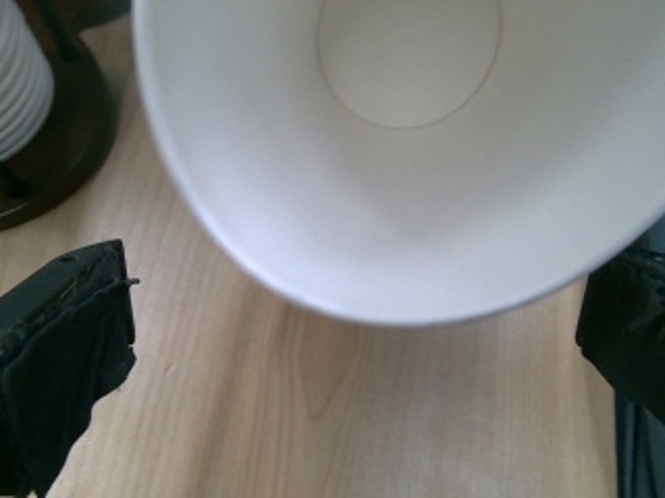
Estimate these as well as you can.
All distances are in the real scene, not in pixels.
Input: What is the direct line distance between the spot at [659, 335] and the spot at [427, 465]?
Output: 127 millimeters
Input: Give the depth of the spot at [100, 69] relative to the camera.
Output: 199 millimeters
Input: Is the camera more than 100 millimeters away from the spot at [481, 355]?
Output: yes
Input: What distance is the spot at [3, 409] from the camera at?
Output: 56 millimeters
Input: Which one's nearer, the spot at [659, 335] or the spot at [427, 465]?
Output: the spot at [659, 335]
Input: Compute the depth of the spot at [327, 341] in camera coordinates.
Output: 182 millimeters
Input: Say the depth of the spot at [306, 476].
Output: 165 millimeters
